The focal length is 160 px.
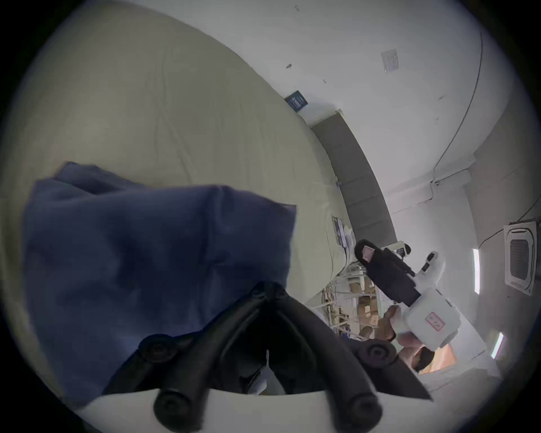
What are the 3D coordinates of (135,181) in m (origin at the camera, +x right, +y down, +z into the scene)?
(-0.138, -0.037, 0.122)

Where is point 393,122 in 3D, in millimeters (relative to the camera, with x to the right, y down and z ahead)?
(1429, -1108, 1281)

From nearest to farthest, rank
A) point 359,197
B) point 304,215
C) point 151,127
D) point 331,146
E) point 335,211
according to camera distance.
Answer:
point 151,127 < point 304,215 < point 335,211 < point 359,197 < point 331,146

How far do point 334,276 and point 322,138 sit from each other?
1.08 m

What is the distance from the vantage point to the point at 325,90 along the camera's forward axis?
3.123 feet

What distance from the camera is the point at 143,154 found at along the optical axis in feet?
0.44

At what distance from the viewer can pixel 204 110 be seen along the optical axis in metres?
0.24

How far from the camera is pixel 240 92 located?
0.39 meters

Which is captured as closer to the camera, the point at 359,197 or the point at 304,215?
the point at 304,215

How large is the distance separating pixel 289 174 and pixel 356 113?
1.40 metres

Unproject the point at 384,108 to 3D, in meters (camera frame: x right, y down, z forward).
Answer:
(1.158, -1.111, 1.099)

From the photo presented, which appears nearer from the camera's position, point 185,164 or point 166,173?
point 166,173

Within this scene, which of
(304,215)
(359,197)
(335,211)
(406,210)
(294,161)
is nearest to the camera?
(304,215)

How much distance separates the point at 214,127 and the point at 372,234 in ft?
3.42

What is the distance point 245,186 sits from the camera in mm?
273

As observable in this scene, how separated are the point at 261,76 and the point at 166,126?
3.237 feet

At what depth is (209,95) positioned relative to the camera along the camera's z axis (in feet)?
0.85

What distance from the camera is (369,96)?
38.84 inches

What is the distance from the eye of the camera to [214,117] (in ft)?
0.83

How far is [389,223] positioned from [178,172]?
44.17 inches

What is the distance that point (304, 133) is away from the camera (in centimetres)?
89.4

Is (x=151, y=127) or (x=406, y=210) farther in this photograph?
(x=406, y=210)

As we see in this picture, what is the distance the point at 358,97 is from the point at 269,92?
935 mm
